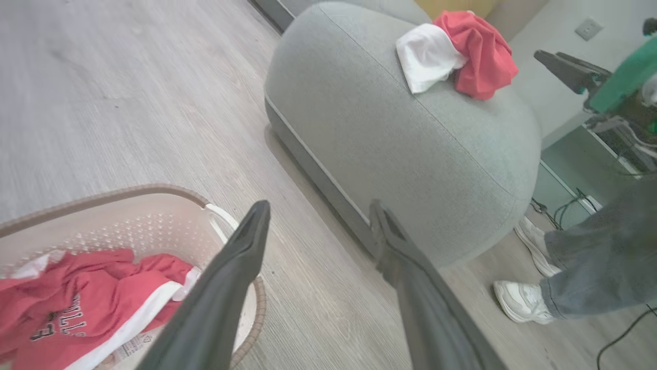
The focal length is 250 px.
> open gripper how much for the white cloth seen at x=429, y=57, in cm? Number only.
8.6
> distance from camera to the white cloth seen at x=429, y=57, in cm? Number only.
40.8
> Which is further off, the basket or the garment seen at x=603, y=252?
garment
